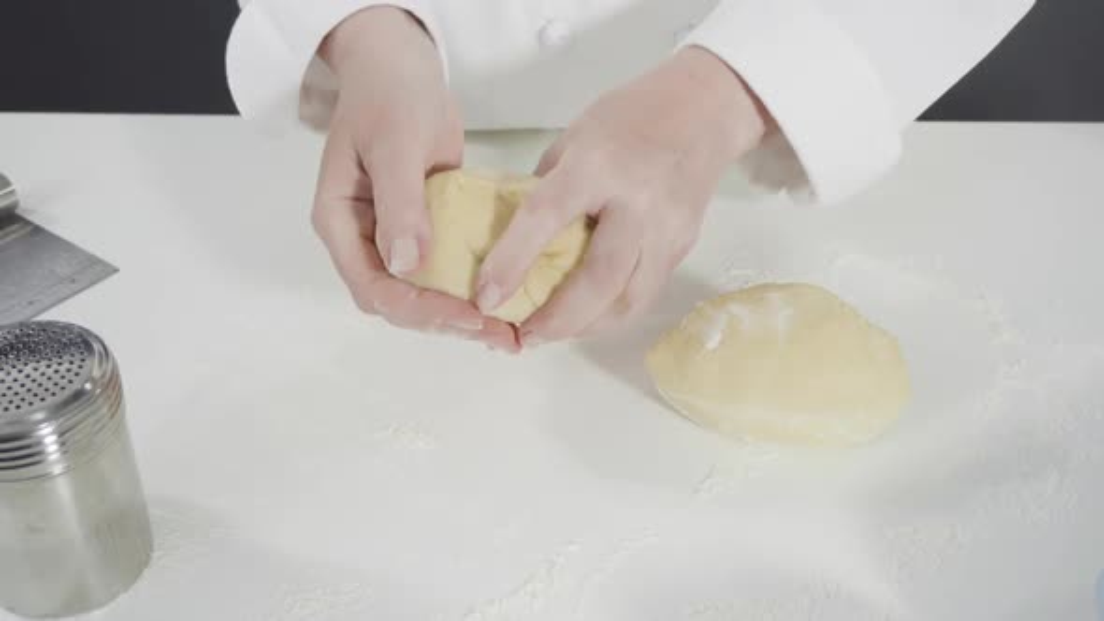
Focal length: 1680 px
distance camera the dough at x=783, y=367
A. 0.831 m
B. 0.213 m
C. 0.108 m
D. 0.421 m
A.
Estimate the physical length of the dough at x=783, y=367 from the picture.
A. 0.259 m
B. 0.130 m
C. 0.065 m
D. 0.033 m
B.
